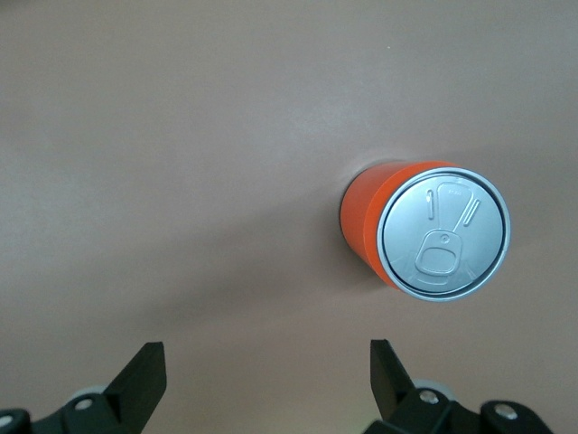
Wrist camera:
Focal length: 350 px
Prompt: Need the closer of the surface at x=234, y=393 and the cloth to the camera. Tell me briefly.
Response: No cloth in view, so I can't say.

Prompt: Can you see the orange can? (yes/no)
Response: Yes.

